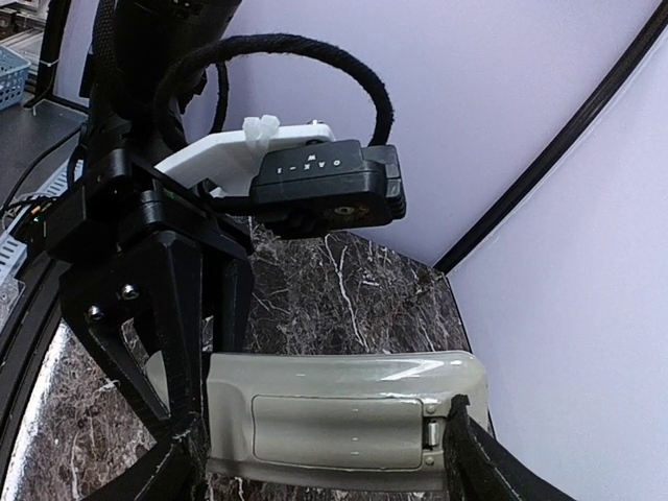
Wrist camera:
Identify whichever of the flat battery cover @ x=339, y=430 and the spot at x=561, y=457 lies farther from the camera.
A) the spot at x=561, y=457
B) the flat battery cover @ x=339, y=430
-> A)
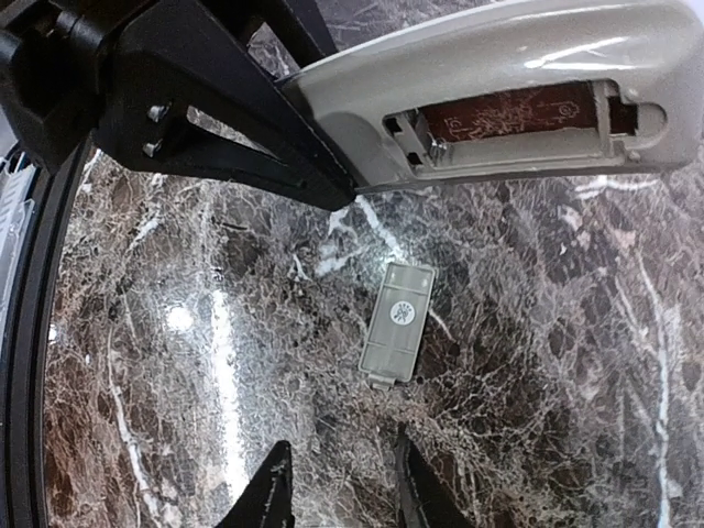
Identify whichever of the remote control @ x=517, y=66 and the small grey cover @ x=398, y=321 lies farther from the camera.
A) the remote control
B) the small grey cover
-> B)
